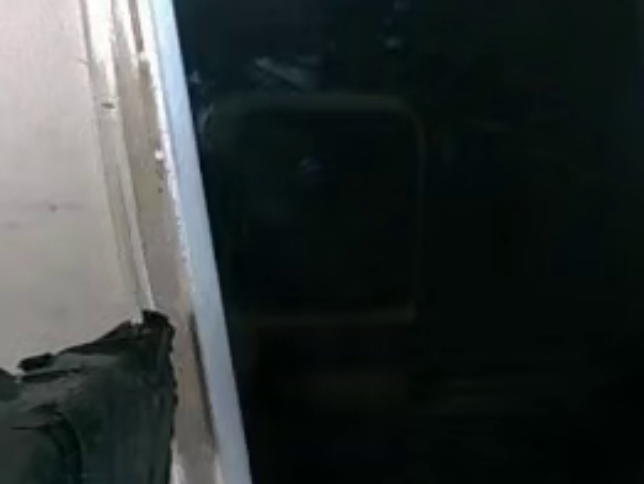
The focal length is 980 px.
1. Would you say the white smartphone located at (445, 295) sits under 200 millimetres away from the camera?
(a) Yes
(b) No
a
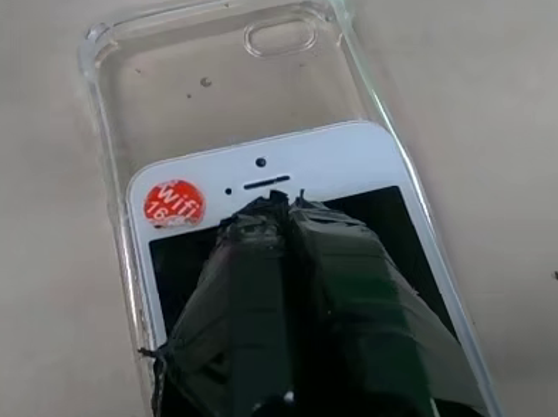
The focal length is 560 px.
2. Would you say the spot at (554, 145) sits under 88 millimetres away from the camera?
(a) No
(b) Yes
a
